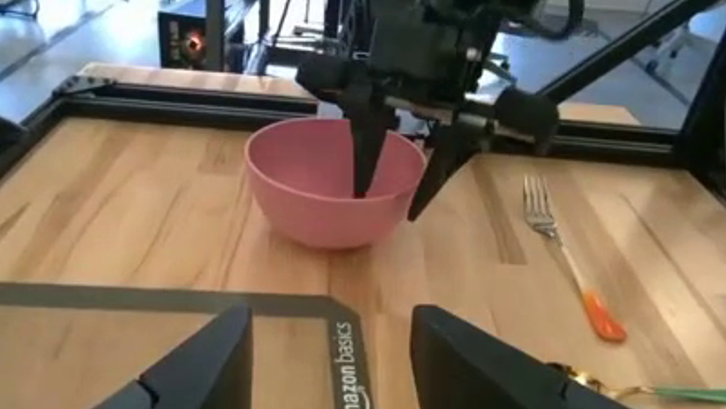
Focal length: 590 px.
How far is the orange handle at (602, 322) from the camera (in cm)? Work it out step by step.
Actual size ≈ 4.3 cm
Opposite edges: (583, 297), (617, 341)
Size in pixels = √((617 - 583)² + (341 - 297)²) = 56 px
Depth = focal length × actual size / size in pixels = 590 × 4.3 / 56 = 45.3 cm
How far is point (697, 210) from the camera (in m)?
0.589
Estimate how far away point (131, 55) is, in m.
3.494
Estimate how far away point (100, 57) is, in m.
3.473
